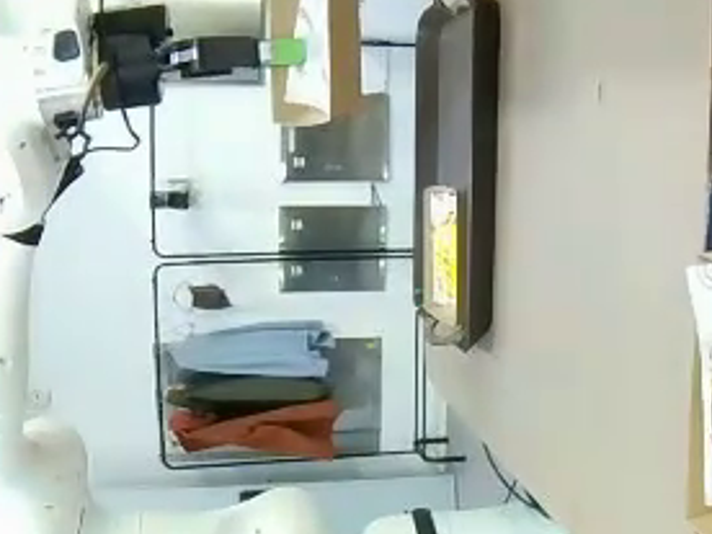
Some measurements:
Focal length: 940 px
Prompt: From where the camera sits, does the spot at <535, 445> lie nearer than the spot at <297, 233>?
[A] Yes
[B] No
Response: [A]

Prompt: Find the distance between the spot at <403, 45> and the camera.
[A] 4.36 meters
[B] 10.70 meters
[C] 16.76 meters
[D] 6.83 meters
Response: [A]

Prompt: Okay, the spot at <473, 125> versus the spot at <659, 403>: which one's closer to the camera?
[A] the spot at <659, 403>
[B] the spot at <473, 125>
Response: [A]

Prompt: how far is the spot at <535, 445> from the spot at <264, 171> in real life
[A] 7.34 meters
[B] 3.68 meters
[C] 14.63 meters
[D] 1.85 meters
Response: [B]

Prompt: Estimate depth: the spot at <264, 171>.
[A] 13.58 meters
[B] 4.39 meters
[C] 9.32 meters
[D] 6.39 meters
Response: [B]

